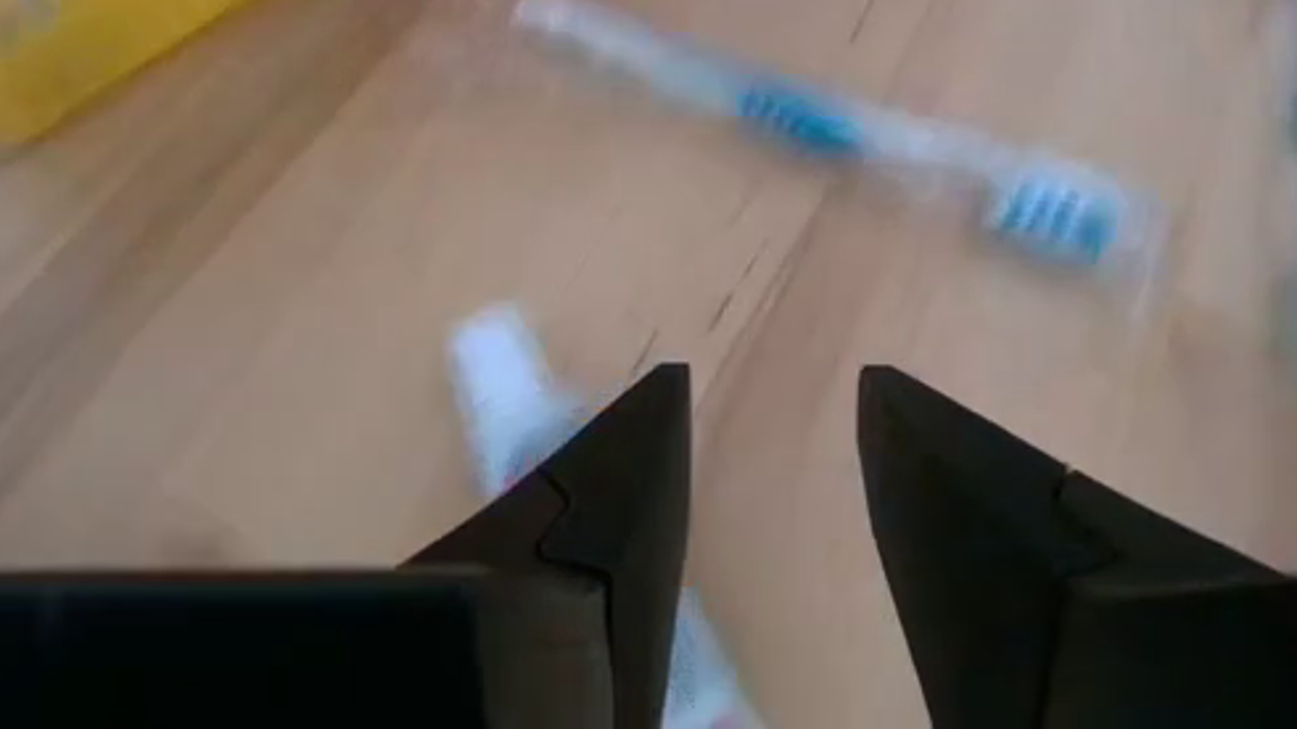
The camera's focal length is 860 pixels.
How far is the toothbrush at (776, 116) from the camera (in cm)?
22.2
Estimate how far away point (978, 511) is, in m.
0.07
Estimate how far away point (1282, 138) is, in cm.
24.3
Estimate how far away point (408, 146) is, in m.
0.20
